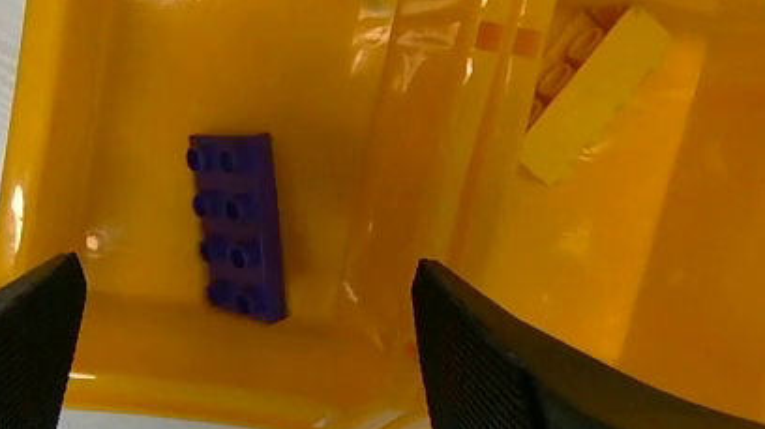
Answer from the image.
Which way should the wrist shift in the image, left or right, to go from hovering above the dark purple brick seen at (x=239, y=225) to hovering above the yellow brick seen at (x=595, y=94)?
Answer: Right.
Sweeping a sheet leftward across the whole view, which ends up covered last: the yellow brick seen at (x=595, y=94) or the dark purple brick seen at (x=239, y=225)?
Answer: The dark purple brick.
